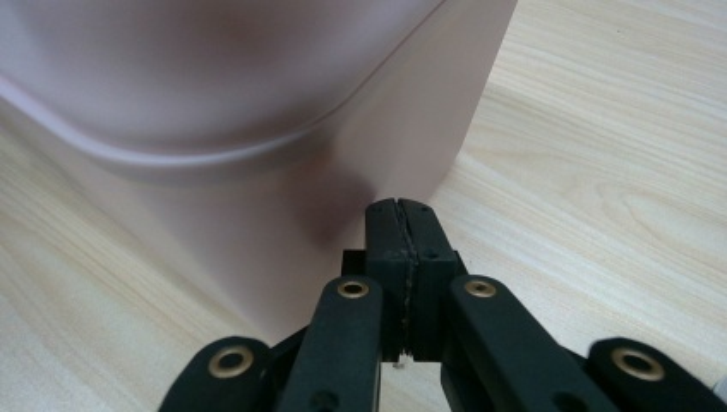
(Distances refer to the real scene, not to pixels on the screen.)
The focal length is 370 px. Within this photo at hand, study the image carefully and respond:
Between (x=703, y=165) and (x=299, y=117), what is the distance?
0.259 m

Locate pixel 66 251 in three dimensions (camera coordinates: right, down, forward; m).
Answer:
(-0.139, 0.022, 0.173)

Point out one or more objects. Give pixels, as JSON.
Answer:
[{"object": "box", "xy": [256, 110]}]

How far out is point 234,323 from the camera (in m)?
0.158

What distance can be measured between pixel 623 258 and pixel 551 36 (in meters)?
0.190

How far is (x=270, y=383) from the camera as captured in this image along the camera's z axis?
0.056 metres

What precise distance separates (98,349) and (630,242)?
0.249m

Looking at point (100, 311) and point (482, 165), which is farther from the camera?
point (482, 165)

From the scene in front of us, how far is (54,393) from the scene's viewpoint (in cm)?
14.1

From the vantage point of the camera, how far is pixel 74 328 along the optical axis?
0.155 meters

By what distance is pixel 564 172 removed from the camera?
0.213 m

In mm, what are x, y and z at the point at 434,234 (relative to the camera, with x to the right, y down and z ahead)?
(17, 7, 88)

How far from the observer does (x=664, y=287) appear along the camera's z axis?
17.5 cm

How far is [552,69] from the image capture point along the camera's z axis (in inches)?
10.46

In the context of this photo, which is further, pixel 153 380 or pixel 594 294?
pixel 594 294

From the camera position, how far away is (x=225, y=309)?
0.161 meters

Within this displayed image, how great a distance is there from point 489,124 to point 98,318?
0.228 m
